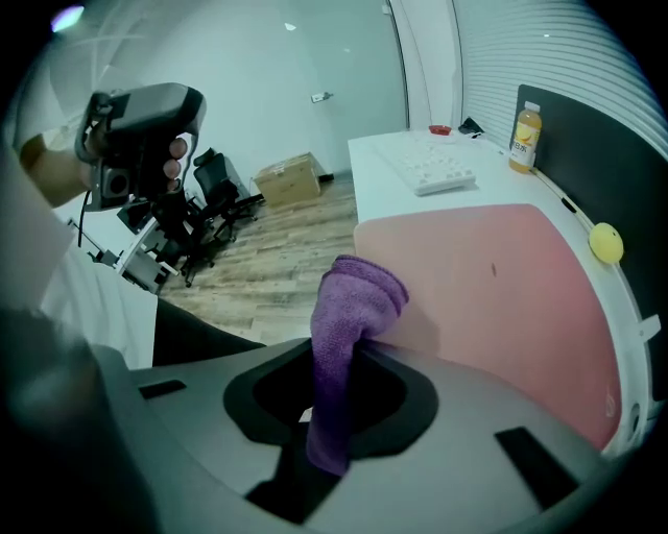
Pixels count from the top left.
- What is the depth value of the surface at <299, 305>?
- 105.6 centimetres, roughly.
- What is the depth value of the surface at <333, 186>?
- 187.8 centimetres, roughly.
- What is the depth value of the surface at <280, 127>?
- 141.9 centimetres, roughly.
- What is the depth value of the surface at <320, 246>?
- 132.9 centimetres, roughly.
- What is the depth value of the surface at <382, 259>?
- 20.4 centimetres, roughly.
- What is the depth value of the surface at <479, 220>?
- 19.7 centimetres, roughly.
